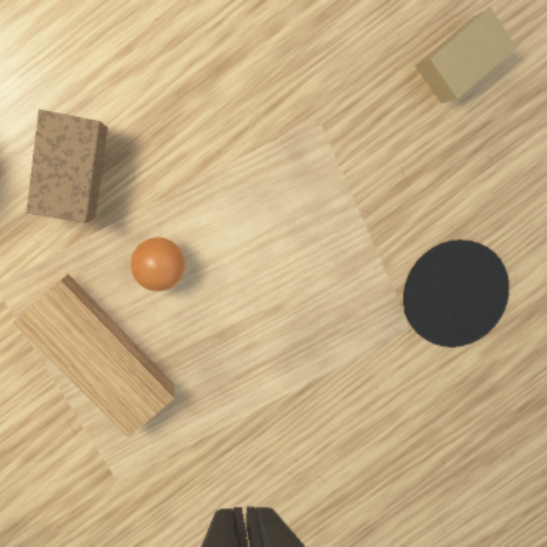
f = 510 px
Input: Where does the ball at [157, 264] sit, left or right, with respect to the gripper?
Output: Left
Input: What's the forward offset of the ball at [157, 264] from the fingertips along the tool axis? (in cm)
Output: Roughly 29.2 cm
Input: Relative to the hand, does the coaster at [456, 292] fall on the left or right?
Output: Right
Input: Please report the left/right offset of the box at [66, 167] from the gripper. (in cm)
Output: Left by 9.6 cm
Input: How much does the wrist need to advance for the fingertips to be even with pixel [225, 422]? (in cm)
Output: Roughly 34.3 cm
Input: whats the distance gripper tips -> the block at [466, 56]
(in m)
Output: Roughly 0.412 m
